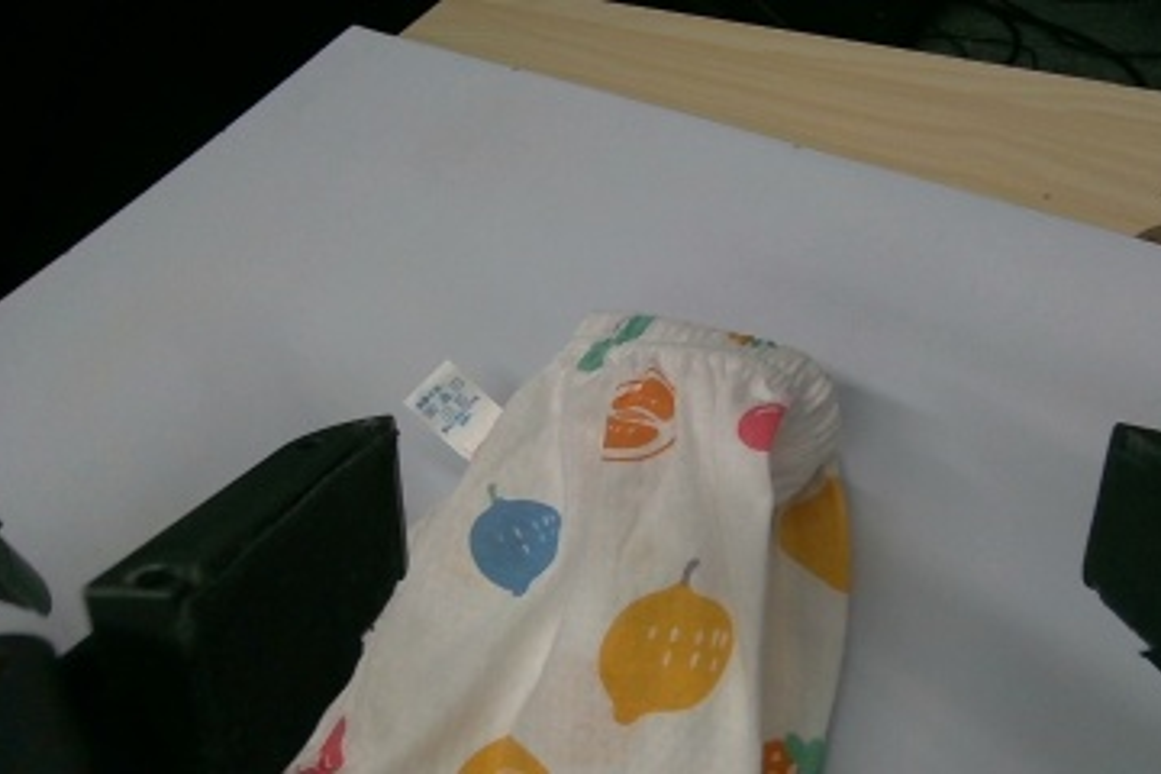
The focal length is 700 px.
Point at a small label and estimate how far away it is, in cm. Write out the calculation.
Pixel: (456, 401)
Edge pixels: (436, 431), (477, 386)
Size in pixels = √((477 - 436)² + (431 - 386)²) = 61 px
Real size ≈ 2.1 cm
Depth = focal length × real size / size in pixels = 700 × 2.1 / 61 = 24.1 cm
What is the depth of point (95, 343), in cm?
38.1
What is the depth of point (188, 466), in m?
0.296
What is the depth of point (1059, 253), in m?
0.226
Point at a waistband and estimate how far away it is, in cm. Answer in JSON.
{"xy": [717, 366], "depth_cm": 17.9}
